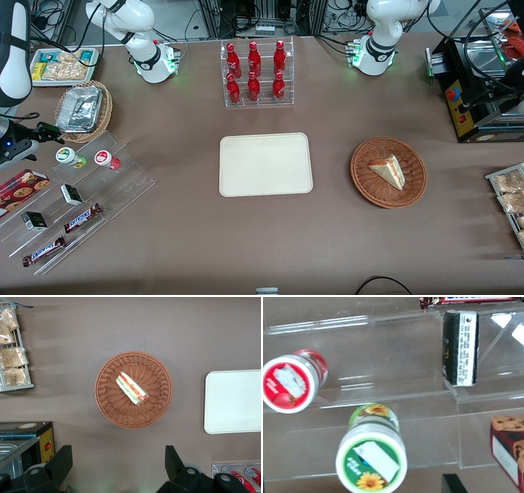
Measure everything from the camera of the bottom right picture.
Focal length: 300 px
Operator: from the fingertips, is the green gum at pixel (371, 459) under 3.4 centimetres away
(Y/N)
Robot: N.
